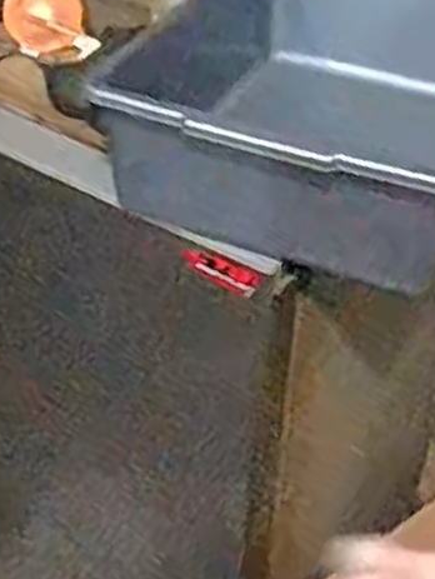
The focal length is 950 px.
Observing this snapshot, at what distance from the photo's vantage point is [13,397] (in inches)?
65.64

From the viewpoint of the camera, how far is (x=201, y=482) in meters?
1.57

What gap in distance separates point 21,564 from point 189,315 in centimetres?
50.9

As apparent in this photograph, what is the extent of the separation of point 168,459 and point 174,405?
3.55 inches

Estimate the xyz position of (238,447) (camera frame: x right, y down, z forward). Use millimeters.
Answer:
(30, 247, 1536)

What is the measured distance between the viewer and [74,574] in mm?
1669

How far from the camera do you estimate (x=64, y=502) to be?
1.64 meters

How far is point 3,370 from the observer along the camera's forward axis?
64.51 inches

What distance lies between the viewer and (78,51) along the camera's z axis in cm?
102.2

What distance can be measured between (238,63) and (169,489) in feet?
2.77

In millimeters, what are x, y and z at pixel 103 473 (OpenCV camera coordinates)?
(-197, 314, 1646)

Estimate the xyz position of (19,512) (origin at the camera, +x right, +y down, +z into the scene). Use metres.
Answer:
(-0.340, 0.381, 1.637)

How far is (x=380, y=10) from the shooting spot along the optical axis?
1.02 m

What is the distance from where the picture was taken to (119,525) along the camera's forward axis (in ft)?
5.25

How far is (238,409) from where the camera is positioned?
1.56 meters
